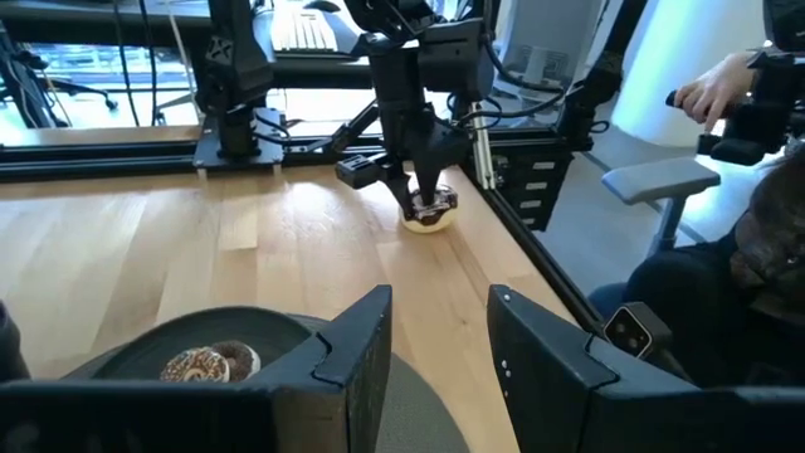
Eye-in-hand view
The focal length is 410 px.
<question>If the photo were flipped vertically, which side would the chocolate donut seen at (199, 364) be on, left or right?</question>
<answer>Left.</answer>
<question>After giving the photo a quarter turn to the right, is the gripper above or below the chocolate donut seen at (199, 364)?</question>
<answer>Below.</answer>
